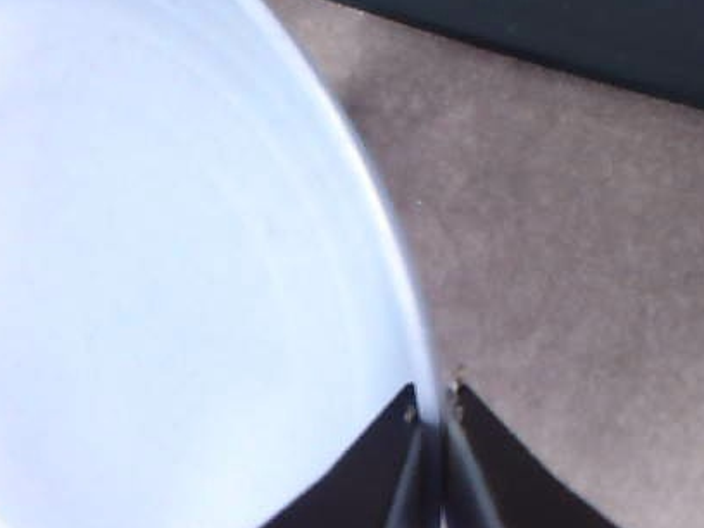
Operator: Which is the more distant of the spot at pixel (x=649, y=73) and the blue plate @ (x=95, y=225)? Reply in plain English.
Robot: The spot at pixel (x=649, y=73) is further away.
Operator: Tell me if the spot at pixel (x=326, y=213) is nearer to the camera than 3.6 in. Reply YES or NO.
Robot: NO.
Operator: How far is the spot at pixel (x=444, y=182) from me, looking through this camera? Reply in plain English.
Robot: I'd estimate 13.0 in.
